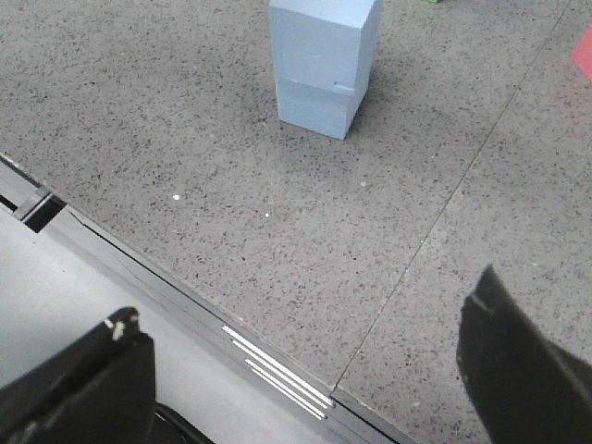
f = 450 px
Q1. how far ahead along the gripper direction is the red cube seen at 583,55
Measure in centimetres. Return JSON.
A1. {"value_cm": 33.1}

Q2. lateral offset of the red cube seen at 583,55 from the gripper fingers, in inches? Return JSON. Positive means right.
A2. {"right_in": 9.9}

